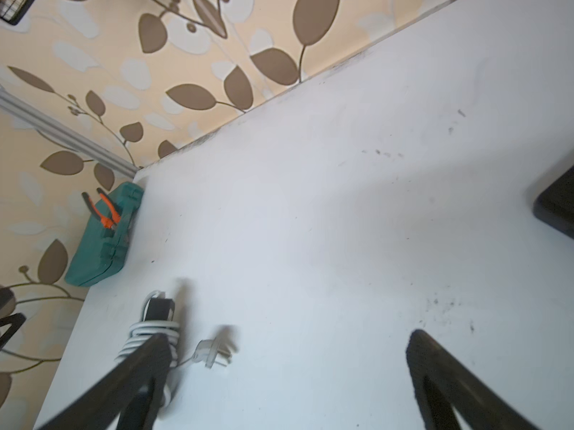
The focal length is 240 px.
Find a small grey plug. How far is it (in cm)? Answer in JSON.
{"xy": [207, 351], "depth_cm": 31.8}
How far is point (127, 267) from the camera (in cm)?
57.0
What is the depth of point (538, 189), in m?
0.211
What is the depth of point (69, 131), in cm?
67.6
